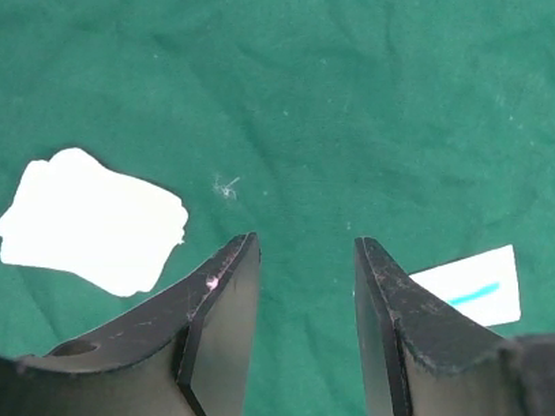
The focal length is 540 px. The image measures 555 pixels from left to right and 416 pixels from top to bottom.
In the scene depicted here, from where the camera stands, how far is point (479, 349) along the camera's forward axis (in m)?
0.07

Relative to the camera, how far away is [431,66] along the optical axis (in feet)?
0.84

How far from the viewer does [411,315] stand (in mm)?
87

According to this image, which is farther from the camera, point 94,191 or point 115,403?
point 94,191

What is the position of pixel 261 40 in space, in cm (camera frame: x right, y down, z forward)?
(-0.7, -7.7, 24.3)

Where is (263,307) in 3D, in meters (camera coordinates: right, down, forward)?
(-0.007, 0.052, 0.283)

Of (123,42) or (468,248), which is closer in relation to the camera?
(123,42)

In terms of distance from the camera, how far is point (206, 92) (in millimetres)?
246

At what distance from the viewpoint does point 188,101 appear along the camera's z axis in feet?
0.81

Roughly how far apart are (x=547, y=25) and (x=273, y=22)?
0.14m

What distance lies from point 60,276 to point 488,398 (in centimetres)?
25.3

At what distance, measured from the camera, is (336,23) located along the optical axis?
0.24m

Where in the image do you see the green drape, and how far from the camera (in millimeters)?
(363, 17), 245 millimeters

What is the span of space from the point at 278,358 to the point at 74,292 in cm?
11.0

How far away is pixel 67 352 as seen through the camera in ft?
0.25

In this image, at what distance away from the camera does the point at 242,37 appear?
24.1 cm

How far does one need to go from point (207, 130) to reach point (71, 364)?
19.4cm

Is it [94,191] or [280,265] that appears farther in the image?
[280,265]
